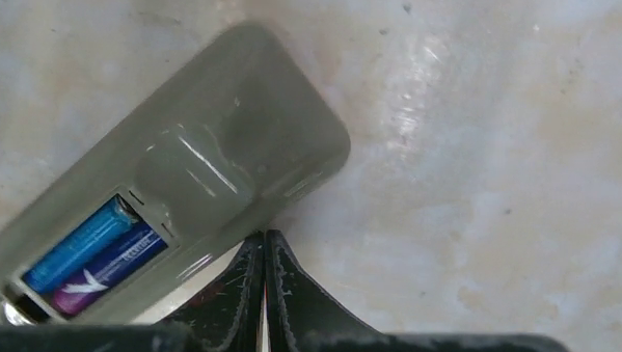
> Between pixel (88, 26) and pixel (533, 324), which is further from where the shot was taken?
pixel (533, 324)
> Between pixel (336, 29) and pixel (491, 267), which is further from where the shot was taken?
pixel (491, 267)
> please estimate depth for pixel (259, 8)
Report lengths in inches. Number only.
4.9
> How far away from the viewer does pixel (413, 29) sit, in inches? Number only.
5.1
